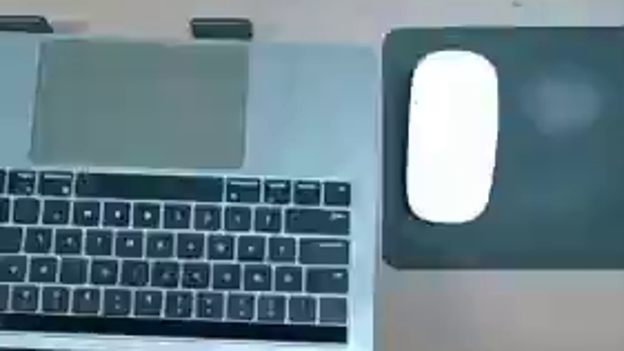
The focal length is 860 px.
**Edge to edge, how wide is the white mouse at pixel <451, 136> in m? Leave out the unit.**
0.056

**Q: distance between the white mouse at pixel <451, 136> and the laptop at pixel <132, 236> in m? Leave out the unit.**
0.216

**So how long's the white mouse at pixel <451, 136> in m? Leave out the unit.**
0.114

